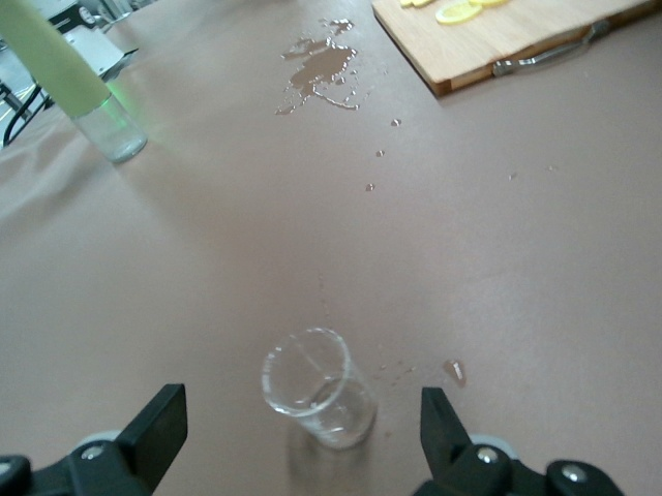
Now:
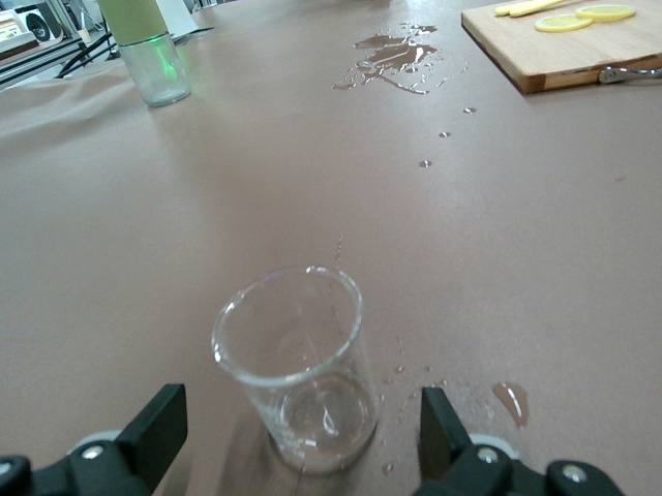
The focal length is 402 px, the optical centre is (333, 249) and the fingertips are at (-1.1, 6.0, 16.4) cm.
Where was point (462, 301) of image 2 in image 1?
[416, 306]
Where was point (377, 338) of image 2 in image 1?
[363, 348]
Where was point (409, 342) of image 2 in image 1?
[385, 346]
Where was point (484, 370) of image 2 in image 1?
[437, 355]
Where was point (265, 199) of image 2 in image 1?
[251, 246]
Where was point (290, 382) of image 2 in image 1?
[320, 409]
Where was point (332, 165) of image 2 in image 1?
[297, 202]
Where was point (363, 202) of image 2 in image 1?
[329, 234]
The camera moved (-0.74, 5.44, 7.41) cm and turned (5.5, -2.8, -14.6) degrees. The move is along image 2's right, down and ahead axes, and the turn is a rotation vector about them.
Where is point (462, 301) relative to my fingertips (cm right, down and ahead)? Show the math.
Match in image 1: (416, 306)
Lens distortion: small
With the camera's turn undone = (416, 306) rotated by (-5.5, 2.8, 14.6) degrees = (416, 369)
Parallax in y = 369 − 301 = 68 px
Pixels from centre = 369 − 249 = 120 px
Depth = (focal length × move down − pixels from centre × move ahead) ÷ parallax = (402 × 5.44 − 120 × 7.41) ÷ 68 = (2186.88 − 889.2) ÷ 68 = 1297.68 ÷ 68 = 19.1 cm
Right of the camera = (x − centre x) × depth ÷ focal length = (462 − 333) × 19.1 ÷ 402 = 6.1 cm
Down from the camera = (y − centre y) × depth ÷ focal length = (301 − 249) × 19.1 ÷ 402 = 2.5 cm
Offset = (right, down, depth) − fingertips = (6.1, 2.5, 19.1) − (-1.1, 6.0, 16.4) = (7.2, -3.5, 2.7) cm
Would closing now pinch that exact spot? no
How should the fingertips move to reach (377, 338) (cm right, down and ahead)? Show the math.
Match in image 1: (363, 348)
Lens distortion: small
With the camera's turn undone = (363, 348) rotated by (-5.5, 2.8, 14.6) degrees = (352, 397)
Parallax in y = 397 − 338 = 59 px
Pixels from centre = 397 − 249 = 148 px
Depth = (focal length × move down − pixels from centre × move ahead) ÷ parallax = (402 × 5.44 − 148 × 7.41) ÷ 59 = (2186.88 − 1096.68) ÷ 59 = 1090.2 ÷ 59 = 18.5 cm
Right of the camera = (x − centre x) × depth ÷ focal length = (377 − 333) × 18.5 ÷ 402 = 2.0 cm
Down from the camera = (y − centre y) × depth ÷ focal length = (338 − 249) × 18.5 ÷ 402 = 4.1 cm
Offset = (right, down, depth) − fingertips = (2.0, 4.1, 18.5) − (-1.1, 6.0, 16.4) = (3.1, -1.9, 2.1) cm
Would closing now pinch that exact spot? no
